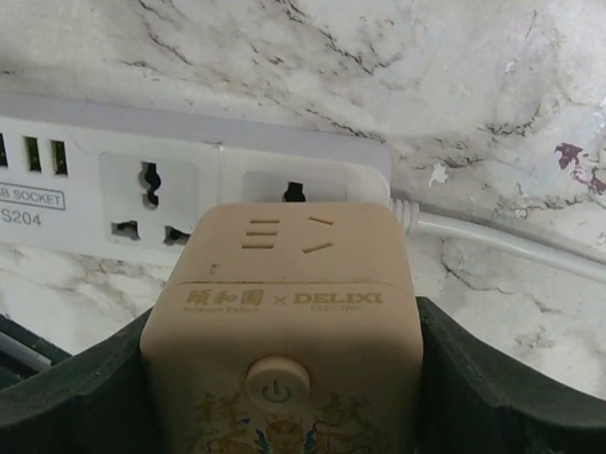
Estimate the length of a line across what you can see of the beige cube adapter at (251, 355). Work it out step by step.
Actual size ~ 5.5 cm
Edges: (143, 355), (421, 355)
Size in pixels = 421 - 143 = 278 px
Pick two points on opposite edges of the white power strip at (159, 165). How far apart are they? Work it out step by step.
Actual size ~ 5.4 cm
Edges: (149, 261), (166, 112)
Size in pixels = sqrt((166 - 149)**2 + (261 - 112)**2) = 150 px
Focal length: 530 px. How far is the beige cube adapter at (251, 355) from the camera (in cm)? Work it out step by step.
Depth = focal length * actual size / size in pixels = 530 * 5.5 / 278 = 10.5 cm
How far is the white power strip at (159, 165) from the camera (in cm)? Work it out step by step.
Depth = focal length * actual size / size in pixels = 530 * 5.4 / 150 = 19.1 cm
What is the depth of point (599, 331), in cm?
21.7
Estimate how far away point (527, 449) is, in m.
0.06
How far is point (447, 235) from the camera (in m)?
0.20
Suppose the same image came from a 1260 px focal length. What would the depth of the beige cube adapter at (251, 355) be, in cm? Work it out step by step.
Depth = focal length * actual size / size in pixels = 1260 * 5.5 / 278 = 24.9 cm
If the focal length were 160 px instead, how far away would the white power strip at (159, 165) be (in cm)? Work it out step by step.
Depth = focal length * actual size / size in pixels = 160 * 5.4 / 150 = 5.8 cm
